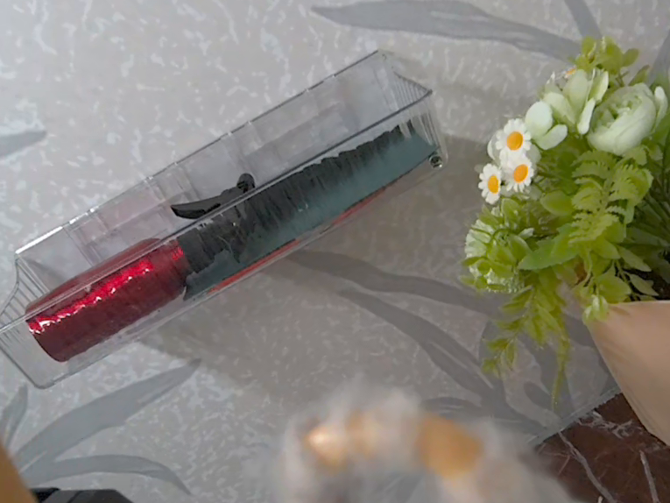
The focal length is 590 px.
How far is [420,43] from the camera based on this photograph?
53.3 centimetres

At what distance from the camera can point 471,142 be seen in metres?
0.563

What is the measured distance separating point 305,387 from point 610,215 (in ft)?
1.241

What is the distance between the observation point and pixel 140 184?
533mm

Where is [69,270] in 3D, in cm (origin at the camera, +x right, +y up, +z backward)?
(-22.8, -1.9, -54.4)

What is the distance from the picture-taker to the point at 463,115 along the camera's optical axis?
1.821 ft

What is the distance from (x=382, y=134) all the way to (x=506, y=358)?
0.597ft

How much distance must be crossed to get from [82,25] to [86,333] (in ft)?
0.726

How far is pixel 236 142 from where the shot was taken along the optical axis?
53.2 centimetres

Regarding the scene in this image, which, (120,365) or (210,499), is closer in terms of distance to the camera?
(120,365)

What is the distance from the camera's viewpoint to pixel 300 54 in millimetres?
523

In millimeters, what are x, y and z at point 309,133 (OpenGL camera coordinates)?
(-19, 93, -536)

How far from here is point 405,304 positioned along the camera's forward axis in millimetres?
598

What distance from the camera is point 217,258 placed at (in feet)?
1.478

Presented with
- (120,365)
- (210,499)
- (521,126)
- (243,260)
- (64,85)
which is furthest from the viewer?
(210,499)

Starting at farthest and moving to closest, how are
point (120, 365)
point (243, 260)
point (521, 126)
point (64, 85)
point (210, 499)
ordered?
point (210, 499), point (120, 365), point (64, 85), point (243, 260), point (521, 126)

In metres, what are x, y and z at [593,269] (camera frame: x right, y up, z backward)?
(0.177, -0.012, -0.389)

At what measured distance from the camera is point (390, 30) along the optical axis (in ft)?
1.727

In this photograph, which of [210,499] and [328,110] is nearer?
[328,110]

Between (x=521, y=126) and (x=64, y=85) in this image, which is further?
(x=64, y=85)

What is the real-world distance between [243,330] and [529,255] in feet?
0.958

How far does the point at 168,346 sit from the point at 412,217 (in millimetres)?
260

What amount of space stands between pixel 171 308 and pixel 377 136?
0.196 meters
